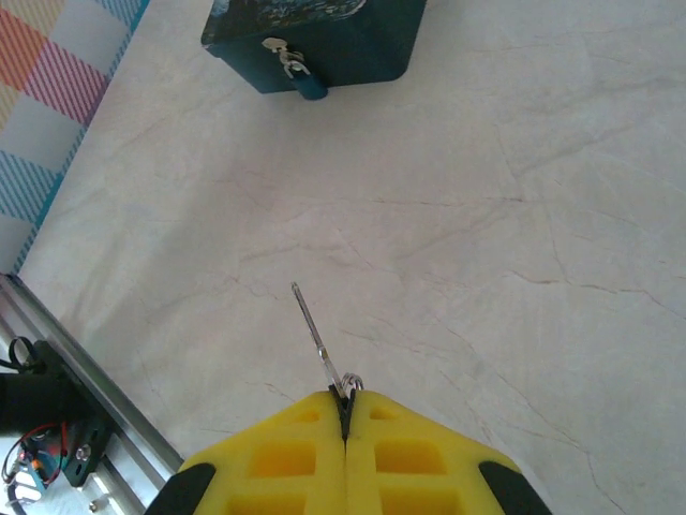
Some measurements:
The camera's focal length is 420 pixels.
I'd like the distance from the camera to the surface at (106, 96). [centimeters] 61.7 centimeters from the camera.
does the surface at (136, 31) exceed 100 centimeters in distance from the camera No
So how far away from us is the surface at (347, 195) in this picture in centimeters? The depth is 33.2 centimeters.
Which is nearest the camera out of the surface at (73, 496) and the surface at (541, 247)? Should be the surface at (541, 247).
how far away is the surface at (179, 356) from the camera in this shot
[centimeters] Its depth is about 38.1 centimeters.
